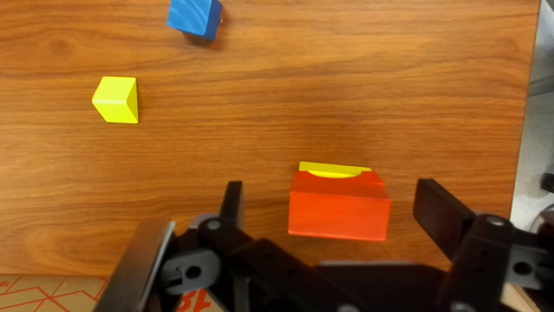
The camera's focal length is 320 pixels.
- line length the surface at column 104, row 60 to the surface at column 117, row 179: 4.3 inches
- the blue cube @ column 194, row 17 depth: 9.3 inches
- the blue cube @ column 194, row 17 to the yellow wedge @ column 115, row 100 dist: 3.8 inches
